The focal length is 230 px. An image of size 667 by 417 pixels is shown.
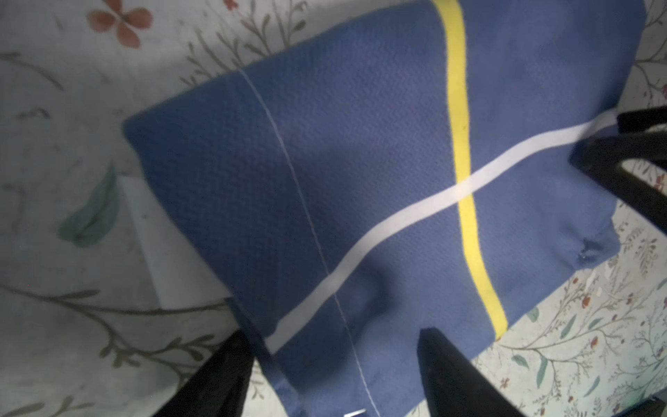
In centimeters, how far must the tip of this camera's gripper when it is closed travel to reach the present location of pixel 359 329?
1.3

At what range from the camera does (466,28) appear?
0.080 metres

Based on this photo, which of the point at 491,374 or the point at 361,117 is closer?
the point at 361,117

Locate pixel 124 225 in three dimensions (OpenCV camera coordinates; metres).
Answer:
(-0.065, 0.005, 0.072)

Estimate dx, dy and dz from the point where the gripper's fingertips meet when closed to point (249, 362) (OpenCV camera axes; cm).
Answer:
(-3.2, 0.6, -0.5)

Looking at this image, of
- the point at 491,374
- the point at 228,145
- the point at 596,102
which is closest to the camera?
the point at 228,145

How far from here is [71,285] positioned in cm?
7.0

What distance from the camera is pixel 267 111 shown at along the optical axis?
70mm

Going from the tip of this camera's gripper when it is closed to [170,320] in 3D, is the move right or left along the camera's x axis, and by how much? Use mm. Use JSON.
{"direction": "left", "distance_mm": 56}

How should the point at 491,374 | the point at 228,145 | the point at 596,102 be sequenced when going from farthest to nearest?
the point at 491,374 > the point at 596,102 > the point at 228,145

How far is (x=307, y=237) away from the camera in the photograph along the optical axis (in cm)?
8.4

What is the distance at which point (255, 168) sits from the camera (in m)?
0.071

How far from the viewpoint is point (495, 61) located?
0.290 ft

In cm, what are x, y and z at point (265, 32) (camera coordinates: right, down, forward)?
(-2.2, -5.4, 7.7)

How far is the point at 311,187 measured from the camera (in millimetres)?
80

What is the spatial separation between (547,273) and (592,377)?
0.179 m

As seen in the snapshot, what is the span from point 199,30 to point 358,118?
5.5cm

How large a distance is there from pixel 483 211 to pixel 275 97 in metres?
0.099

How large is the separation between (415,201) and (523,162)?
0.061 metres

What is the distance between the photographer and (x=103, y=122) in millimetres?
67

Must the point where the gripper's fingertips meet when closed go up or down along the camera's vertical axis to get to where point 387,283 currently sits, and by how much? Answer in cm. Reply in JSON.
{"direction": "up", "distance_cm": 2.0}

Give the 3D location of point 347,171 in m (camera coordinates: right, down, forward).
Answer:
(0.005, -0.012, 0.083)

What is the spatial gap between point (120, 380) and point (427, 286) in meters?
0.121

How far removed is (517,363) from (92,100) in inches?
10.36

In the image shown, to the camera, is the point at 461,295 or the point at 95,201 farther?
the point at 461,295

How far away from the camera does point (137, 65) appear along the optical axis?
0.068m

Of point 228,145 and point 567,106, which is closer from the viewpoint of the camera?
point 228,145
